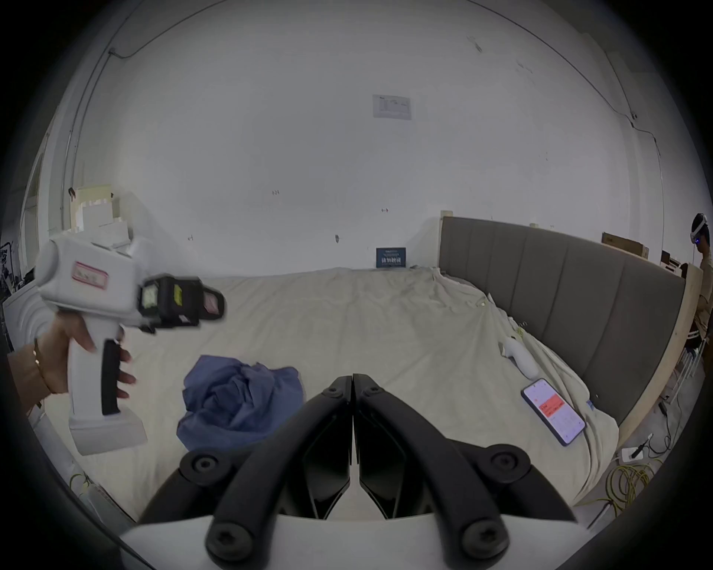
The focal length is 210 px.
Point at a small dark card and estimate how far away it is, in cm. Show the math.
Pixel: (387, 256)
Endpoints: (376, 257), (405, 257)
Apparent size = 405 - 376 = 29 px
Actual size ~ 17.3 cm
Distance = focal length * actual size / apparent size = 210 * 17.3 / 29 = 125.3 cm
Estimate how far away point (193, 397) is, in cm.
23.5
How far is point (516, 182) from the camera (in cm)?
107.4
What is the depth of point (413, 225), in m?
1.159
